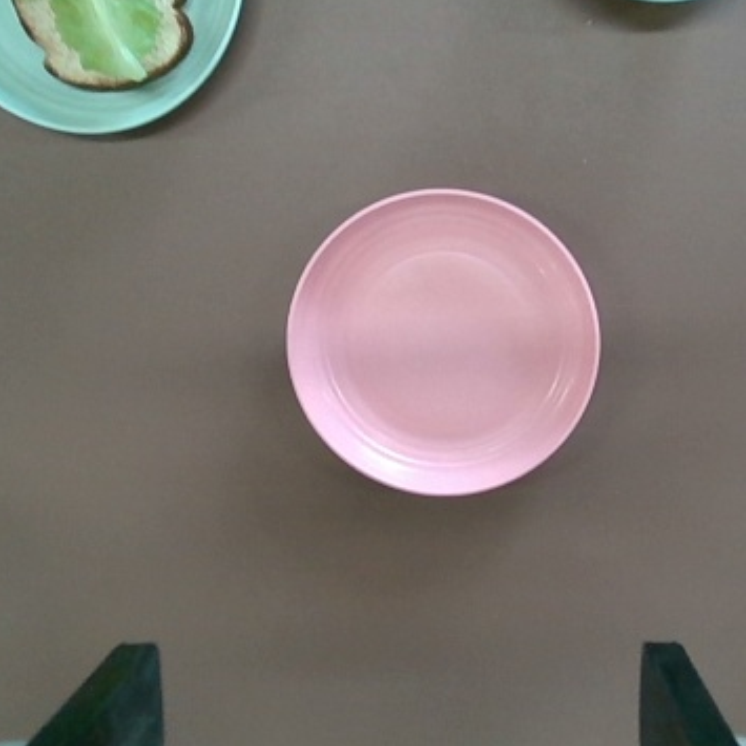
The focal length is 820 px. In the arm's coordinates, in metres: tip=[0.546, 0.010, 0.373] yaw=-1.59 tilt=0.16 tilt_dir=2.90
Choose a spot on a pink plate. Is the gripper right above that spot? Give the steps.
Pink plate: pixel (444, 341)
Going straight down, the gripper lands at: (458, 311)
Gap right in the image ≈ -0.009 m
Gap up in the image ≈ -0.019 m
Image right, in the arm's axes = (cos(yaw), sin(yaw)) = (cos(-1.59), sin(-1.59)) = (-0.019, -1.000)
Image up, in the arm's axes = (-sin(yaw), cos(yaw)) = (1.000, -0.019)
Move = gap right · image right + gap up · image up = -0.009 · (-0.019, -1.000) + (-0.019) · (1.000, -0.019) = (-0.019, 0.009) m
Target = tip + move = (0.546, 0.010) + (-0.019, 0.009) = (0.527, 0.019) m
Length of the move = √((-0.019)² + 0.009²) = 0.021 m
Lined up (within 0.02 m)? 0.021 ≥ 0.02, so no
